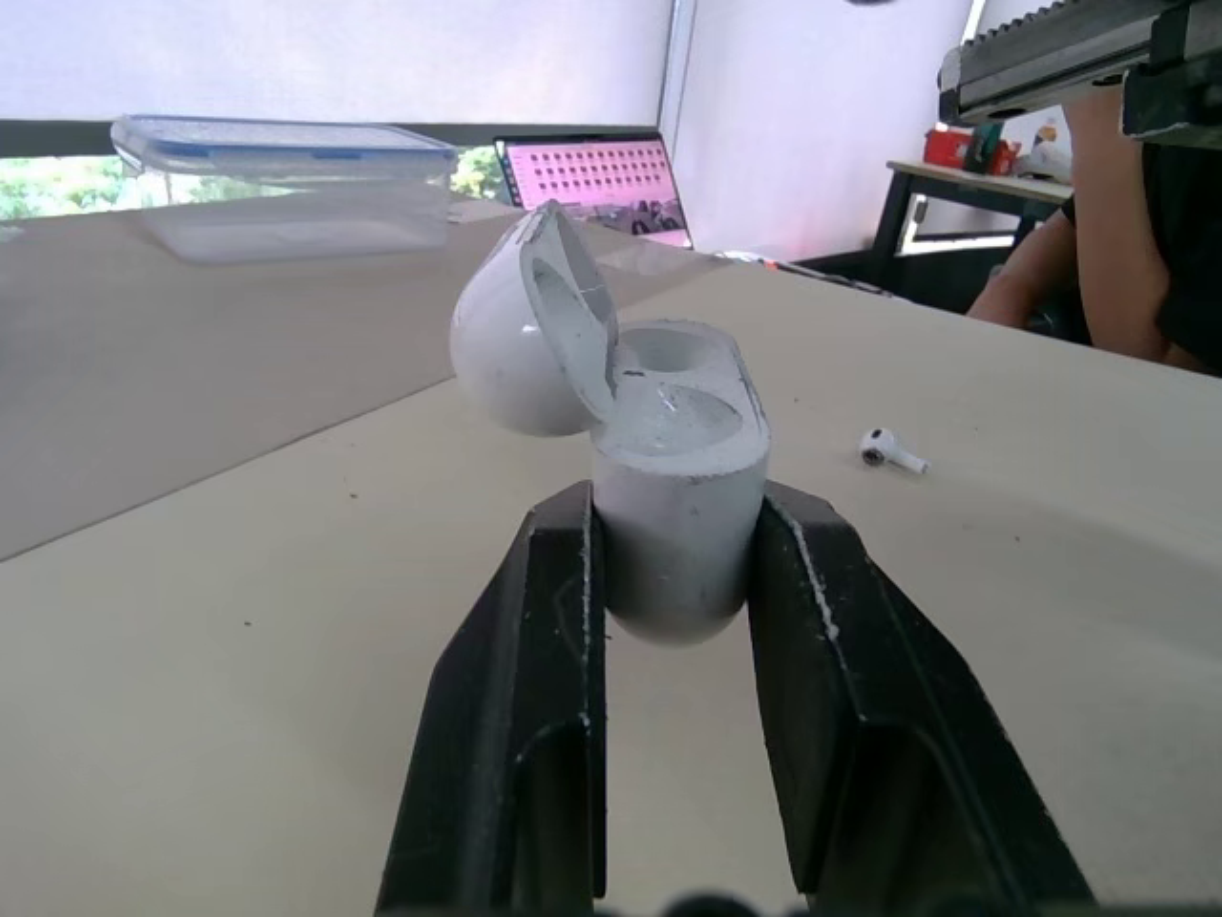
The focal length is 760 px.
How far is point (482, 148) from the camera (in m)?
0.984
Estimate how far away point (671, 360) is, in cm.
10.9
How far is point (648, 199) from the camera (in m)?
1.119
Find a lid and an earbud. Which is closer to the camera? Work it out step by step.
Lid: pixel (172, 144), depth ~ 41.0 cm
Earbud: pixel (881, 447), depth ~ 31.3 cm
Depths: 31.3 < 41.0
Closer to the camera: earbud
